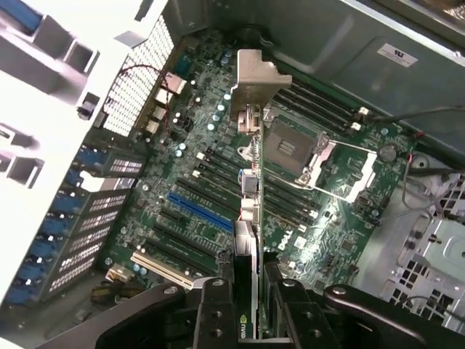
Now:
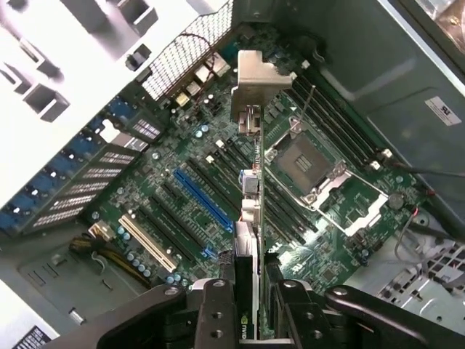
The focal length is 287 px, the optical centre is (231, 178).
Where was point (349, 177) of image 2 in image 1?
[335, 145]
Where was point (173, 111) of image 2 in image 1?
[148, 140]
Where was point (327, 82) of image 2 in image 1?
[283, 63]
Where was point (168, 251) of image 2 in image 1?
[187, 272]
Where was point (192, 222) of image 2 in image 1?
[200, 238]
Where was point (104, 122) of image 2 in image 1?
[81, 174]
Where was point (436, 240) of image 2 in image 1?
[442, 177]
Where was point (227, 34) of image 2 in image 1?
[172, 52]
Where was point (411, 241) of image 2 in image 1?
[417, 187]
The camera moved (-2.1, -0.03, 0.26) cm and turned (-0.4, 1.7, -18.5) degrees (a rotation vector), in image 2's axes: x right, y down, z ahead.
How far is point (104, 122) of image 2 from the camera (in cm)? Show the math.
Match in image 1: (81, 174)
Lens distortion: small
Corrected for the turn = (81, 174) rotated by (0.4, -1.7, 18.5) degrees = (80, 122)
Shift in x = 80 - 104 = -24 px
Pixels from centre = 80 - 231 = -151 px
Depth = (focal length · move right - pixels from centre · move ahead) / shift = (287 · (-2.1) - (-151) · 0.26) / (-24) = (-602.7 - (-39.26)) / (-24) = -563.44 / (-24) = 23.5 cm
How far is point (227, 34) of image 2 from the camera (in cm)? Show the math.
Match in image 1: (172, 52)
Lens distortion: small
Corrected for the turn = (172, 52) rotated by (0.4, -1.7, 18.5) degrees = (207, 35)
Shift in x = 207 - 227 = -20 px
Pixels from centre = 207 - 231 = -24 px
Depth = (focal length · move right - pixels from centre · move ahead) / shift = (287 · (-2.1) - (-24) · 0.26) / (-20) = (-602.7 - (-6.24)) / (-20) = -596.46 / (-20) = 29.8 cm
